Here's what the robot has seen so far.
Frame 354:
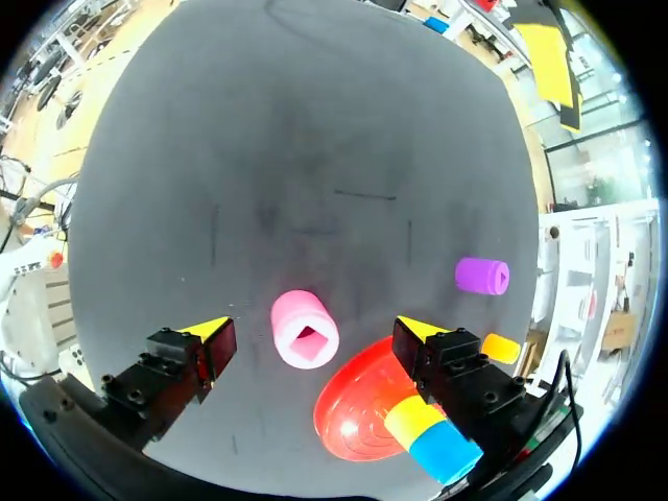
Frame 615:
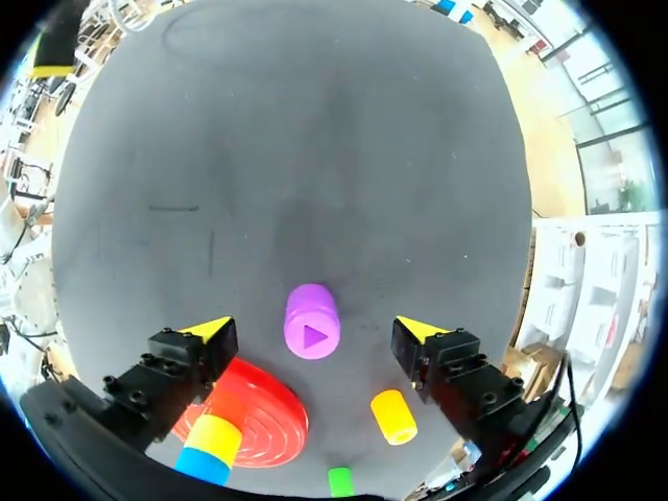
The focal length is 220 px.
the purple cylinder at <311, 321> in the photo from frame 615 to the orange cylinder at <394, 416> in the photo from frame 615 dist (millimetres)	127
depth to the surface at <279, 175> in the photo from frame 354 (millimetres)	158
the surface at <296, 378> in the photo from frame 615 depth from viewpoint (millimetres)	163
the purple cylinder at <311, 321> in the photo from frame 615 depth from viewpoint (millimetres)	112
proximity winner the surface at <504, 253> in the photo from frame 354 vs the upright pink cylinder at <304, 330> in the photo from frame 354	upright pink cylinder at <304, 330> in the photo from frame 354
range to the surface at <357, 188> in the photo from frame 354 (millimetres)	170
